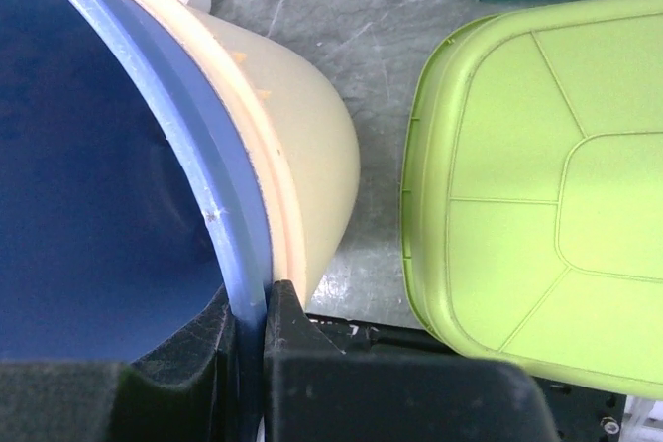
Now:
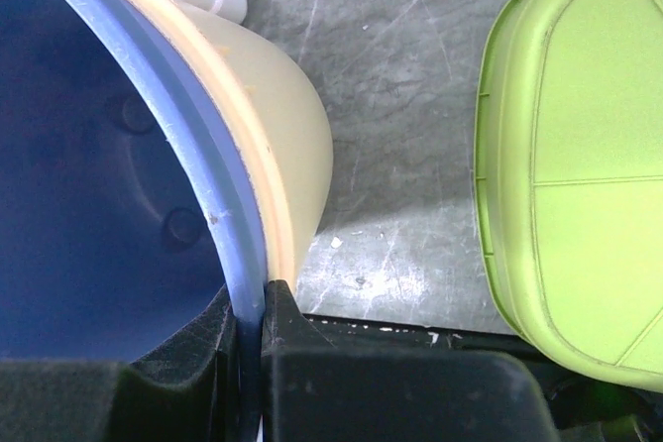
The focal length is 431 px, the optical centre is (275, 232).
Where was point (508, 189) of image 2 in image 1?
[429, 201]
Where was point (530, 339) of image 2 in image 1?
[437, 332]
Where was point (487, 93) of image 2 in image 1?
[417, 118]
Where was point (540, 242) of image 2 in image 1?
[450, 248]
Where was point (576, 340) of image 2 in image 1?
[471, 331]
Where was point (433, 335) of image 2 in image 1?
[354, 327]
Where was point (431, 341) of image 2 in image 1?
[351, 333]
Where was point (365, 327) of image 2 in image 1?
hidden
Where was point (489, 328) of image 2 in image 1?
[401, 323]
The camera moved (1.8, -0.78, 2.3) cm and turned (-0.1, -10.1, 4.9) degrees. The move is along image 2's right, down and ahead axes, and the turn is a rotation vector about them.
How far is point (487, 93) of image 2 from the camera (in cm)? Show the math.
Same point in image 1: (417, 118)
Lens distortion: small
With the camera's turn undone = (417, 118) rotated by (0.1, 10.1, -4.9) degrees = (496, 92)
Shift in x = 496 - 487 = 9 px, too small to triangulate
Estimated depth ≈ 30.1 cm
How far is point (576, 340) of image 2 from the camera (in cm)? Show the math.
Same point in image 1: (471, 331)
Lens distortion: small
With the camera's turn undone = (471, 331) rotated by (0.1, 10.1, -4.9) degrees = (581, 318)
Shift in y = 318 - 340 = -22 px
Pixels from centre = 318 - 232 = 86 px
Depth = (focal length * move down - pixels from centre * move ahead) / shift = (431 * (-0.78) - 86 * 2.3) / (-22) = (-336.18 - 197.8) / (-22) = -533.98 / (-22) = 24.3 cm
